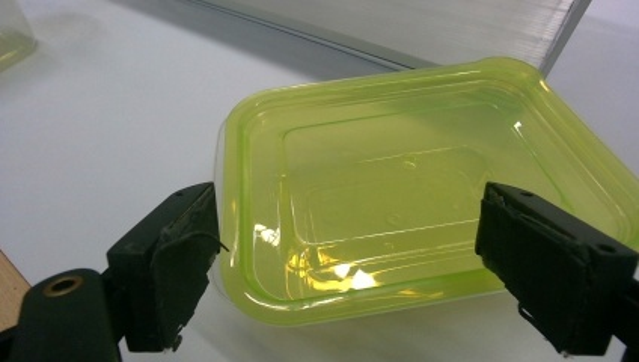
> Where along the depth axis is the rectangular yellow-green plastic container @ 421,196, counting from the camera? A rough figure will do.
18 cm.
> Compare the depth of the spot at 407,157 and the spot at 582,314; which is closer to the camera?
The spot at 582,314.
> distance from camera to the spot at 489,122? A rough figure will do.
20 cm.
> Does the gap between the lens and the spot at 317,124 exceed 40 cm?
No.
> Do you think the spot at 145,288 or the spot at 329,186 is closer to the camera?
The spot at 145,288.
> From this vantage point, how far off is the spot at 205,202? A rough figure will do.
9 cm.
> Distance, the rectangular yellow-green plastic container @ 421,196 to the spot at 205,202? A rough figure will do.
12 cm.
